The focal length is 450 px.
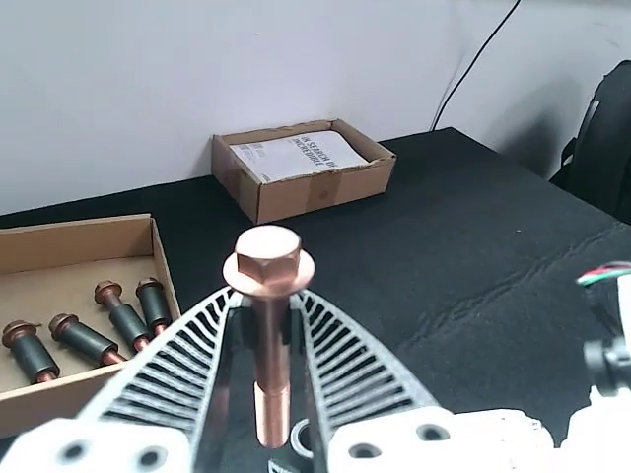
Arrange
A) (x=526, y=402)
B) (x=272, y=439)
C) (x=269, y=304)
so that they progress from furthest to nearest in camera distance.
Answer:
(x=526, y=402), (x=272, y=439), (x=269, y=304)

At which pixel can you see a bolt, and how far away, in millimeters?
[268,326], 120 millimeters

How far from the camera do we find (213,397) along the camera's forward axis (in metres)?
0.092

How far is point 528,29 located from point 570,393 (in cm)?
63.9

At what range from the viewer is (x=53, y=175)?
16.94 inches

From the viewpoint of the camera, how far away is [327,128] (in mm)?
629

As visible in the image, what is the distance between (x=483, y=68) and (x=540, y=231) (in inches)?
12.07

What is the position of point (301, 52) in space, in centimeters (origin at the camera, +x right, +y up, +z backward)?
(-0.7, 20.6, -52.6)

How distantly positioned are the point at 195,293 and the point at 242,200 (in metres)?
0.141

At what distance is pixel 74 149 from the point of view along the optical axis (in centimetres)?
42.7

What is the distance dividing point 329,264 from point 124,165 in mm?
238

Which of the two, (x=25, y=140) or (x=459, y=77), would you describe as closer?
(x=25, y=140)

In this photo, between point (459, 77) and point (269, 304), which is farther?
point (459, 77)

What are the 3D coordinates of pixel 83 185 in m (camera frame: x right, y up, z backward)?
(-0.226, 0.043, -0.453)

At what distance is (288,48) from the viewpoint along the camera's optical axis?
1.678 feet

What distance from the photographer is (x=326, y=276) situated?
0.445 m

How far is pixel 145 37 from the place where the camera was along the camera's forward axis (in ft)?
1.333

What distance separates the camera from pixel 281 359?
130 mm
